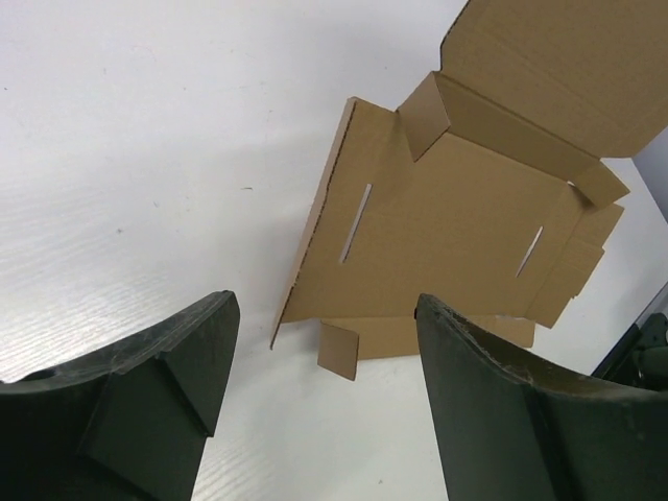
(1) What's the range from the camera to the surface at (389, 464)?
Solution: Close to 0.294 m.
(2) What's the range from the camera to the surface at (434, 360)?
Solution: Close to 0.125 m.
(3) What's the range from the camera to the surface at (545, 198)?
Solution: Close to 0.321 m.
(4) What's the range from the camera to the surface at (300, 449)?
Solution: Close to 0.267 m.
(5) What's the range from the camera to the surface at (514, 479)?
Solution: Close to 0.074 m.
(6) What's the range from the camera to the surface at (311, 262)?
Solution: Close to 0.233 m.
